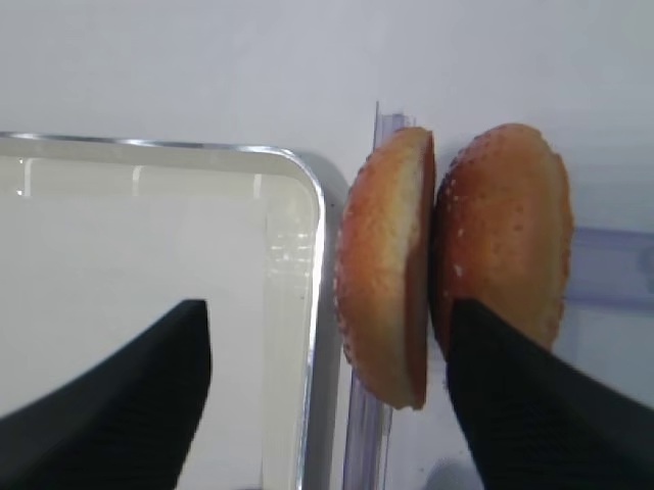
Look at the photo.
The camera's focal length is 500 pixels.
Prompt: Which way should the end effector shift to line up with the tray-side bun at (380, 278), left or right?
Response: right

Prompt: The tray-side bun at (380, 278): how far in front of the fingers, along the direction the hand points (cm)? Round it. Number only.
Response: 1

